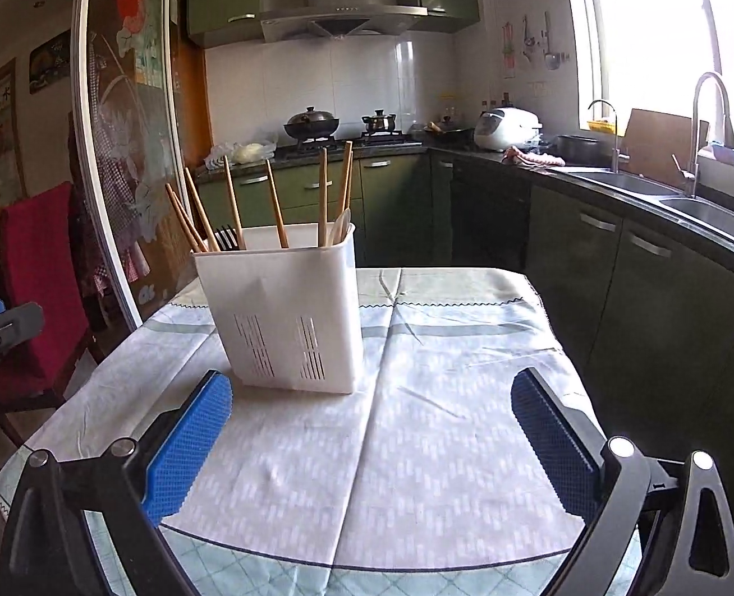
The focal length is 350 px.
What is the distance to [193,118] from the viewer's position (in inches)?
66.40

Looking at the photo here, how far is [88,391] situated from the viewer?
33.3cm

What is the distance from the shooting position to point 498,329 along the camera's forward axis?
40.5 cm

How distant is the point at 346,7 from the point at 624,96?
1491mm

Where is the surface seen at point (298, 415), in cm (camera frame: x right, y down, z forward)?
(-6.5, 11.3, 31.4)

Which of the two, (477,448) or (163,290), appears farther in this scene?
(163,290)

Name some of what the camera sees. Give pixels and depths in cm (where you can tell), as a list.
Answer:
- pale spoon (339,227): 26.7 cm
- white plastic utensil holder (289,309): 29.5 cm
- sink (706,216)
- cloth-covered table (426,443): 27.4 cm

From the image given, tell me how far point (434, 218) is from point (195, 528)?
1.903 metres

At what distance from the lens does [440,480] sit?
9.45 inches

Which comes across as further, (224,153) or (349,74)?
(349,74)

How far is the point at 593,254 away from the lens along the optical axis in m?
0.795

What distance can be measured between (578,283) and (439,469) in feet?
2.846

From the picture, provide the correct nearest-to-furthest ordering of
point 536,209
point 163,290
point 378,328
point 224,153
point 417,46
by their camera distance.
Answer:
point 378,328 < point 536,209 < point 163,290 < point 224,153 < point 417,46

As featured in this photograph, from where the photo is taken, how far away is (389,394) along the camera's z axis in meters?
0.330

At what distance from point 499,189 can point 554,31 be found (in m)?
1.011

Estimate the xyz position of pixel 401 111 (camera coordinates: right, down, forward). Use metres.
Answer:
(0.240, -1.284, 2.130)

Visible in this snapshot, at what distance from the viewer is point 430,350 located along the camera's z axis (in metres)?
0.383

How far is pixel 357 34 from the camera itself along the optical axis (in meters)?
1.814
